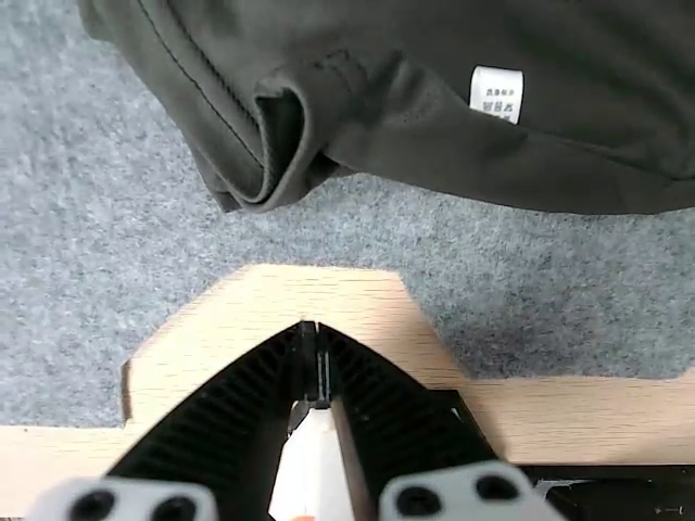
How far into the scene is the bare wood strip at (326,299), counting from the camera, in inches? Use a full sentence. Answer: The bare wood strip at (326,299) is at a depth of 8 in.
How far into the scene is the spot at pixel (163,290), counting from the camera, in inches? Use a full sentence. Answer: The spot at pixel (163,290) is at a depth of 8 in.
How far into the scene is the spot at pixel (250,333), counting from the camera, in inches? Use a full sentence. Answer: The spot at pixel (250,333) is at a depth of 8 in.
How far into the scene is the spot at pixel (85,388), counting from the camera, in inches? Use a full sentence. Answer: The spot at pixel (85,388) is at a depth of 8 in.
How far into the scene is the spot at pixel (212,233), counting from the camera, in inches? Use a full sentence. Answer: The spot at pixel (212,233) is at a depth of 7 in.
